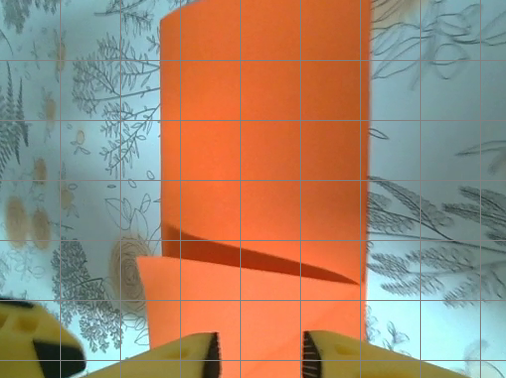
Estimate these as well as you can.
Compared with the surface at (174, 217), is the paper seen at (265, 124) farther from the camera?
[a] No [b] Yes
a
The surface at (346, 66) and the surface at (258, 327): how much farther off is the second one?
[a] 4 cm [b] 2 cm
b
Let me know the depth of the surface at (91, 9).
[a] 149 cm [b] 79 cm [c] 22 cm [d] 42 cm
c
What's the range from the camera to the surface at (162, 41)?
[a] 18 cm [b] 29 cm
a
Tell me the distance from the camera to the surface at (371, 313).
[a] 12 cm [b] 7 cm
a
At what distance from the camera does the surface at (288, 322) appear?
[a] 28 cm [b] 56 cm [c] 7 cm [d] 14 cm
d
